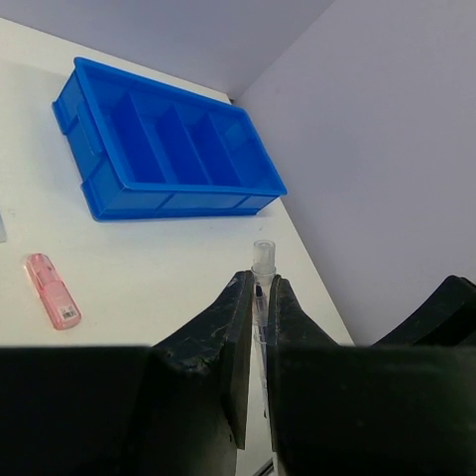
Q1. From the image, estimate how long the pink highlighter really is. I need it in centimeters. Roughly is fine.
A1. 9

